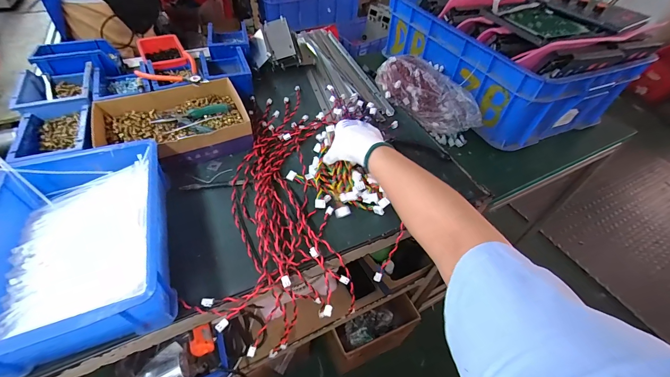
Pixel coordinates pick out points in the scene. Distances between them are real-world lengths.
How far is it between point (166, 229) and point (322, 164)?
0.29 meters

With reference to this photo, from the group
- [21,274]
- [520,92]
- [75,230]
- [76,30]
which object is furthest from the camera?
[76,30]

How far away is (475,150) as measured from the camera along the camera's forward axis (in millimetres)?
796

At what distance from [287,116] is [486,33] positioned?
0.52 meters

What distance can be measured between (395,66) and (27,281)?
788mm

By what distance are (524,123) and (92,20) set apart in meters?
1.33

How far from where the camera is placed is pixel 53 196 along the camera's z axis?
18.95 inches

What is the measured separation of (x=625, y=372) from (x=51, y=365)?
1.717 ft

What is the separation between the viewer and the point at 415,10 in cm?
89.6

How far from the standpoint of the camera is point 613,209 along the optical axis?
64.17 inches

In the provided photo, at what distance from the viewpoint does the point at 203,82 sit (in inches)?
25.50

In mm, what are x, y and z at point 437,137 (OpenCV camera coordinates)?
(260, -131, 775)

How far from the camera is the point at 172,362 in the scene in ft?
2.00

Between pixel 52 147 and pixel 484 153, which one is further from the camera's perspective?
pixel 484 153

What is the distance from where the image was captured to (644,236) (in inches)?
62.08

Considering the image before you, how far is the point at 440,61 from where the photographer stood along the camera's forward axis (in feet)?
2.84

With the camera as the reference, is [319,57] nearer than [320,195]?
No

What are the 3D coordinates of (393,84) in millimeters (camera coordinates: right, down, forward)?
(141, -251, 733)

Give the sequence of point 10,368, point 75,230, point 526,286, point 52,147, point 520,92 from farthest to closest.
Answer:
point 520,92 > point 52,147 > point 75,230 > point 10,368 > point 526,286

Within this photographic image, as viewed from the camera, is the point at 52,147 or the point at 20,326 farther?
the point at 52,147

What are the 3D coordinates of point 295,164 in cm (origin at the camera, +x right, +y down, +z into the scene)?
(-7.6, -4.7, 59.4)

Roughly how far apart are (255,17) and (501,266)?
1.93 metres

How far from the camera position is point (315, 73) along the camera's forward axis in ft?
2.69
